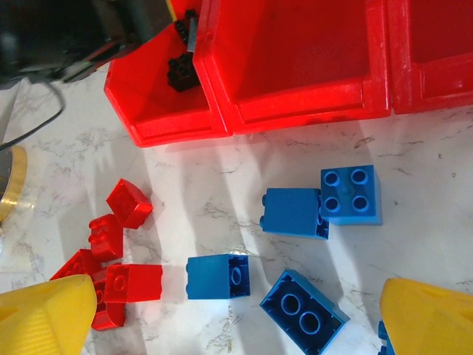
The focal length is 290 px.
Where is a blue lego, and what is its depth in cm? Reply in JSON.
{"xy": [304, 313], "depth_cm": 18.5}
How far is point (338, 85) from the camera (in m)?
0.188
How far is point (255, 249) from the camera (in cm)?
23.9
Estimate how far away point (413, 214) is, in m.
0.187
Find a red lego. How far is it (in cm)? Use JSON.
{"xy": [130, 206], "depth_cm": 29.9}
